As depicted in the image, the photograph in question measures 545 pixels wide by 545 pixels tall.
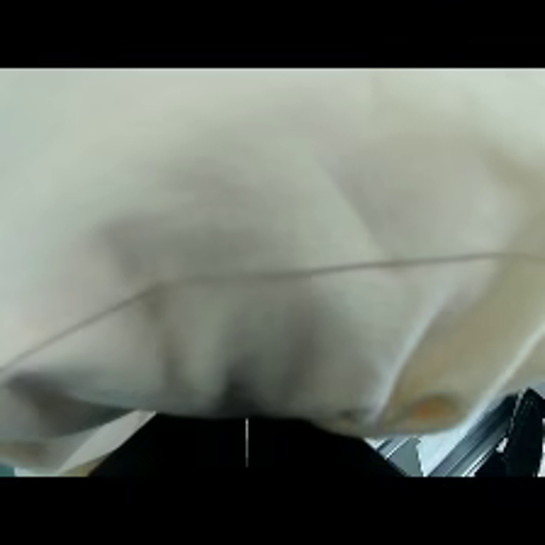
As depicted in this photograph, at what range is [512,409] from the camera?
55.9 centimetres
